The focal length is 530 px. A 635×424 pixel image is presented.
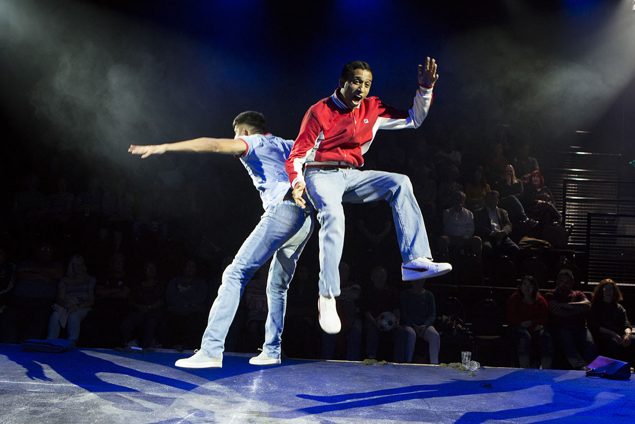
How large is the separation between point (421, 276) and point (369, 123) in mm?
1103

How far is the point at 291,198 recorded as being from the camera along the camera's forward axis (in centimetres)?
366

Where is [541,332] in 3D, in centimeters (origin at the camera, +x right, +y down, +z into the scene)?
(219, 118, 520)

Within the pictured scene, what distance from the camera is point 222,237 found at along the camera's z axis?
6.31 m

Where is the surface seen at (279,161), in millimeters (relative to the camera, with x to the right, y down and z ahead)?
(-274, -353, 3803)

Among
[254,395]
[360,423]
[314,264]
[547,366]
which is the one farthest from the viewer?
[314,264]

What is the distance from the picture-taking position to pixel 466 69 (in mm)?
8772

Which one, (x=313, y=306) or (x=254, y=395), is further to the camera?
(x=313, y=306)

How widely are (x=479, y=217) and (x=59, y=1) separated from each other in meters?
5.87

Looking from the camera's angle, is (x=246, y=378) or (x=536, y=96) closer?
(x=246, y=378)

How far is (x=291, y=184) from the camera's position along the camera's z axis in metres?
3.54

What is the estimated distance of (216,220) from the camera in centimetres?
661

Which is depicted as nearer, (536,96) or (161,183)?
(161,183)

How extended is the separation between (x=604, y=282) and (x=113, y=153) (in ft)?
20.0

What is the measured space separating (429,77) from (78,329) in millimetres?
3832

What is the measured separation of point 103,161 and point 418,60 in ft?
15.8

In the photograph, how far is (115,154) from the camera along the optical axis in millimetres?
7162

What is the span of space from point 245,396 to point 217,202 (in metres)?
4.46

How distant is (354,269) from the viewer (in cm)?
601

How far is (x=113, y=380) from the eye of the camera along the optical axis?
282cm

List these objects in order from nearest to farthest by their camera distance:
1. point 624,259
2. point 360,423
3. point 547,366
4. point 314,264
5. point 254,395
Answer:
point 360,423, point 254,395, point 547,366, point 314,264, point 624,259

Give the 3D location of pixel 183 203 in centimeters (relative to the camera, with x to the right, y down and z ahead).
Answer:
(-170, -10, 674)

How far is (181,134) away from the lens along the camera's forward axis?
7524 millimetres
